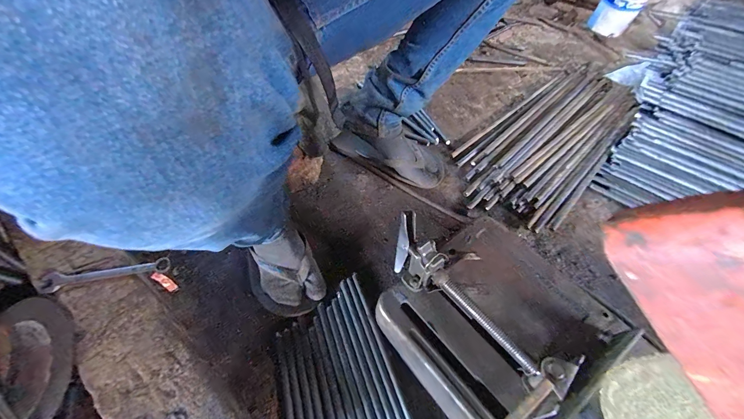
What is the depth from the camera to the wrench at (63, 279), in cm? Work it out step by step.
Opposite edges: (36, 285), (170, 260)
Physical size across the line of sight ≈ 21.5 cm
Size in pixels = √((170 - 36)² + (285 - 260)²) = 136 px
Focal length ≈ 320 px
Distance = focal length · physical size / size in pixels = 320 · 21.5 / 136 = 50.6 cm
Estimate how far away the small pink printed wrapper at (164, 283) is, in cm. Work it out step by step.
Opposite edges: (153, 272), (177, 290)
Physical size across the line of sight ≈ 5.2 cm
Size in pixels = √((177 - 153)² + (290 - 272)²) = 30 px
Distance = focal length · physical size / size in pixels = 320 · 5.2 / 30 = 55.5 cm
